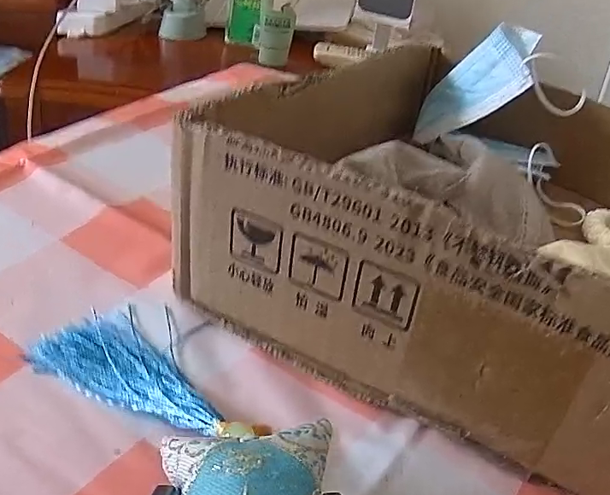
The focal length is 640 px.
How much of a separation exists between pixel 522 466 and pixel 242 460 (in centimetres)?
10.4

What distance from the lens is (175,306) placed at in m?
0.245

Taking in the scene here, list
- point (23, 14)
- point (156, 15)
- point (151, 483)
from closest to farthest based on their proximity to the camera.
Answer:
point (151, 483)
point (23, 14)
point (156, 15)

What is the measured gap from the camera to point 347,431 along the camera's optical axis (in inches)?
8.05

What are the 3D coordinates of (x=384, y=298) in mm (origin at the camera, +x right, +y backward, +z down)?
(24, -195, 15)

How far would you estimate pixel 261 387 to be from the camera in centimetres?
21.6

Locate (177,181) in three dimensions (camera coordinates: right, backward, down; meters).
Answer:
(-0.044, -0.217, -0.023)

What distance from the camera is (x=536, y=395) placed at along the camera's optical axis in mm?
179

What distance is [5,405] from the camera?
19.1 cm

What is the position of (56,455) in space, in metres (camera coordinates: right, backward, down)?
(-0.077, -0.179, 0.063)

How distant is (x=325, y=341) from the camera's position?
21.5 centimetres

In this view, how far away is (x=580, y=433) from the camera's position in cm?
17.5

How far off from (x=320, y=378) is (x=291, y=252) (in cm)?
4.9

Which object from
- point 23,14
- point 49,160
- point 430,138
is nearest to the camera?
point 49,160

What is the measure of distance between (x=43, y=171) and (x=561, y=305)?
262mm

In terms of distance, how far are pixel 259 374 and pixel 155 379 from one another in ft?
0.120

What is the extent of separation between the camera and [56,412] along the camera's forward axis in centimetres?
19.2

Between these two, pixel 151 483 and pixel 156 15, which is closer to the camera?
pixel 151 483

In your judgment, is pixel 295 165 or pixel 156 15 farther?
pixel 156 15

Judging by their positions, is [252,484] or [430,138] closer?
[252,484]

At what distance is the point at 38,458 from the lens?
0.176m

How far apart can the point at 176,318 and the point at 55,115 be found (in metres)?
0.459

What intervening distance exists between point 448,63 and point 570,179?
0.343 ft
